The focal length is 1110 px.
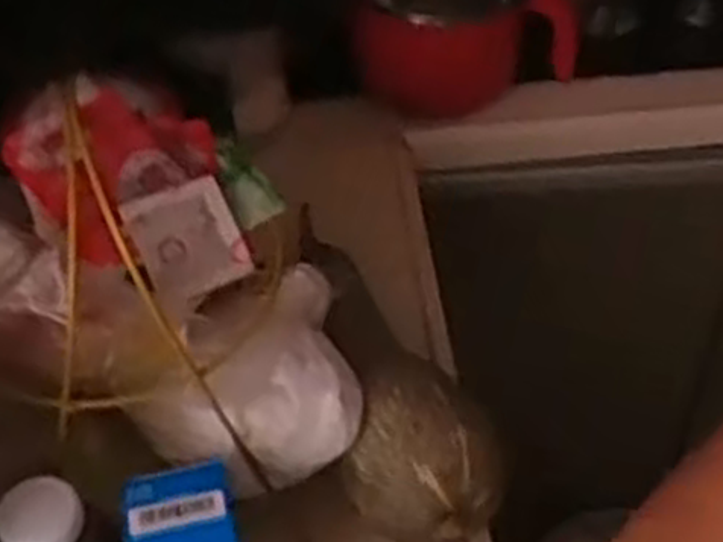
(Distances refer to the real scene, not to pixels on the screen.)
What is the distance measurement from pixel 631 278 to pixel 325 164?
38.0cm

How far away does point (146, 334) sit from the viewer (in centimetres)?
59.5

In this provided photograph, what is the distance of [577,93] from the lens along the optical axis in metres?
1.02

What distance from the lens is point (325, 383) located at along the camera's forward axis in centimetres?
64.9

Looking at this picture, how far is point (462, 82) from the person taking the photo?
3.224ft

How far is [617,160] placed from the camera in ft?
3.41

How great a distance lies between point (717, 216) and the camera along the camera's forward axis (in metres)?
1.12

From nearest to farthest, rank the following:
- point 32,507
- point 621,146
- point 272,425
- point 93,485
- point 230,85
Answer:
1. point 32,507
2. point 272,425
3. point 93,485
4. point 230,85
5. point 621,146

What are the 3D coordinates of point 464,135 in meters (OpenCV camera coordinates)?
(0.093, -0.123, 1.006)

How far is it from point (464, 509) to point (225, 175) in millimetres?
246

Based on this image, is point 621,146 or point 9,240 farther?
point 621,146

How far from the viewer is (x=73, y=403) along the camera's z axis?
1.931 feet

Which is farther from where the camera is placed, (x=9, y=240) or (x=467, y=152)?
(x=467, y=152)

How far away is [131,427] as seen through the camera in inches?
27.15

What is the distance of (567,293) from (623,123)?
0.24 meters

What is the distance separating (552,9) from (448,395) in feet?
1.35

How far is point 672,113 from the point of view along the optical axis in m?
1.02

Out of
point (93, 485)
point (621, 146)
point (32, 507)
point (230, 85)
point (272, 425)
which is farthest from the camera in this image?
point (621, 146)

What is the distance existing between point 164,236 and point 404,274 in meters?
0.39

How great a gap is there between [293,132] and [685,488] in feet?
2.16

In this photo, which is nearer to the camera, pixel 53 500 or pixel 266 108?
pixel 53 500

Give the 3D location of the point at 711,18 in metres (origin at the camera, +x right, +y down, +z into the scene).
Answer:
(0.359, -0.259, 1.111)

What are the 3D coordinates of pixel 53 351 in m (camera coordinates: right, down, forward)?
(-0.153, 0.040, 0.573)
